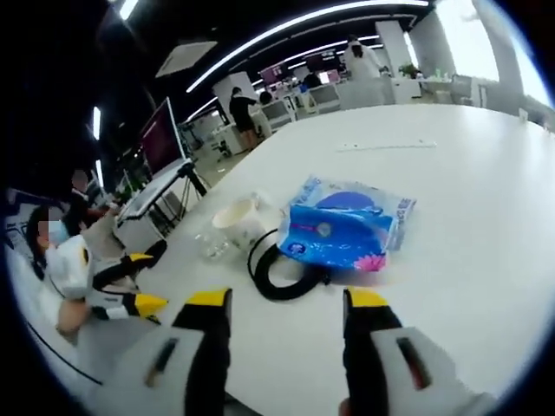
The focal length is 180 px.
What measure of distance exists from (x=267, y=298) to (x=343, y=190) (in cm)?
22.3

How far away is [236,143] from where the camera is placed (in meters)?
4.03

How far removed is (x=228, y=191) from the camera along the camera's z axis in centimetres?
56.7

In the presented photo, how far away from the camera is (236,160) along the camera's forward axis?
383.9cm

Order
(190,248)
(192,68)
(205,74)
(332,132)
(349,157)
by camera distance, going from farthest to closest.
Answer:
(205,74), (192,68), (332,132), (349,157), (190,248)

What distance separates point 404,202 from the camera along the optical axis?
0.755 feet

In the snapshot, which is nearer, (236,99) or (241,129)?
(236,99)

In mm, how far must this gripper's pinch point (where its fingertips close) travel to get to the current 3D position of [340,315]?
90

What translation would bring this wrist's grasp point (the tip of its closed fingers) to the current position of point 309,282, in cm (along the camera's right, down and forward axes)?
(1.8, 3.3, 8.3)

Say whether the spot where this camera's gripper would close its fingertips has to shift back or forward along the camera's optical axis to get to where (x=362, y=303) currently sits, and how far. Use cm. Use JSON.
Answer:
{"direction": "back", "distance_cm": 4.0}

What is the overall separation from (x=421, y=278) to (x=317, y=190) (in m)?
0.24

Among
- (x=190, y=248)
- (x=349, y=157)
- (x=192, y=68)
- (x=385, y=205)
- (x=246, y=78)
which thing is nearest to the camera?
(x=385, y=205)

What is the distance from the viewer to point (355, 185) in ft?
1.02

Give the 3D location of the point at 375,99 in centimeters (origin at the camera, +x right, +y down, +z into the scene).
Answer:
(64.5, -79.6, 100.3)

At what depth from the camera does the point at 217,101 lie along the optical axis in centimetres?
445.1

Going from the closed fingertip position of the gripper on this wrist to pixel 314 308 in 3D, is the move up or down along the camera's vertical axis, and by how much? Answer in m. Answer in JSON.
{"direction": "down", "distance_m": 0.061}

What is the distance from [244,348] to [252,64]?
6.09 m

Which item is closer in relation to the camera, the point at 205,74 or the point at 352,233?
the point at 352,233

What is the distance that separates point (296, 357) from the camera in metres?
0.15

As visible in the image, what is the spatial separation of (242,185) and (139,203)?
0.37 m

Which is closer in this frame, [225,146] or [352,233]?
[352,233]

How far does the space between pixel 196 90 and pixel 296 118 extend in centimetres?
364.7

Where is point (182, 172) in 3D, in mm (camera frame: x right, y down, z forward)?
(-325, -122, 499)

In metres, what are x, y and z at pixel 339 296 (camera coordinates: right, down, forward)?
(0.063, 0.101, 0.190)

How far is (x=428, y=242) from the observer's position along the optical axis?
0.605ft

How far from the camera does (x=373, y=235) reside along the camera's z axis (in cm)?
19.9

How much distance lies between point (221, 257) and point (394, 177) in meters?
0.37
